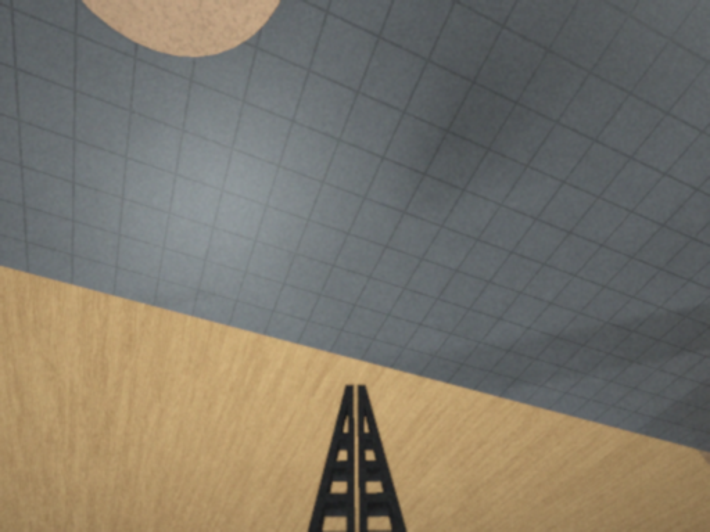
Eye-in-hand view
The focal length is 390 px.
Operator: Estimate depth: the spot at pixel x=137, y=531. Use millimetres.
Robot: 1775mm.
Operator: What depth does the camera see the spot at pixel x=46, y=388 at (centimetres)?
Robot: 121.4cm.
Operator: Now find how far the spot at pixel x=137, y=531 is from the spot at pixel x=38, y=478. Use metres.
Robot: 0.524m.
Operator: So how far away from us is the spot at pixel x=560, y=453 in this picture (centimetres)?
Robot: 150.4cm.
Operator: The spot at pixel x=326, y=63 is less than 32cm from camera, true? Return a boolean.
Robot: True
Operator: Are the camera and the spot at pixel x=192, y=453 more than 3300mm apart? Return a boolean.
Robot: False
